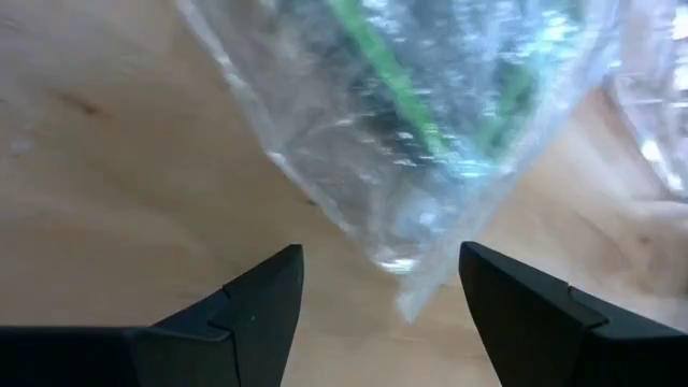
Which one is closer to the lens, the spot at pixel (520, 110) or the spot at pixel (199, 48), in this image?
spot at pixel (199, 48)
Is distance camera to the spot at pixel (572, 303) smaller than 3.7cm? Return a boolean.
false
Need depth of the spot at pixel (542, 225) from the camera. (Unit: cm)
19.9
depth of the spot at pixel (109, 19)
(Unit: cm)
7.8
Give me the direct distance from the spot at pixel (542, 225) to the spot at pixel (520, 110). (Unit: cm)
7.2
